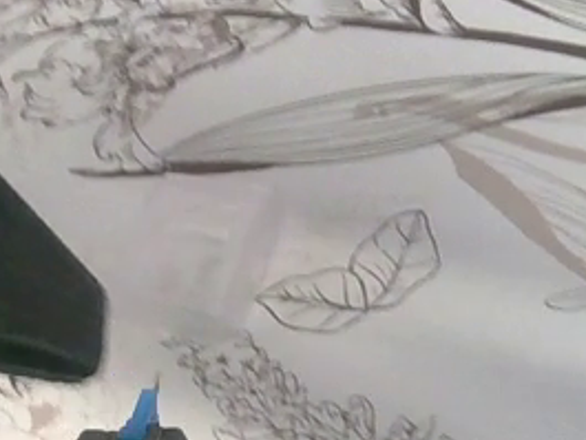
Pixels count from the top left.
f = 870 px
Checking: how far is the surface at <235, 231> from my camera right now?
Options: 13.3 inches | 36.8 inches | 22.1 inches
13.3 inches
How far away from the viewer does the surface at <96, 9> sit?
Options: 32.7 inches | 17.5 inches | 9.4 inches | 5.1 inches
17.5 inches
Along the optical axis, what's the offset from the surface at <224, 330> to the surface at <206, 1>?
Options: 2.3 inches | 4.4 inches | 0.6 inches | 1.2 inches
4.4 inches
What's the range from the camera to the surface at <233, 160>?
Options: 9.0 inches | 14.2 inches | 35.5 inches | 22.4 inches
14.2 inches
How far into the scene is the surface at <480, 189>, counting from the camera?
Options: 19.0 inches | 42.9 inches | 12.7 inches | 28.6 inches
12.7 inches
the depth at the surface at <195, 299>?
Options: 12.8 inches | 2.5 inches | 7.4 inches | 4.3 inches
12.8 inches
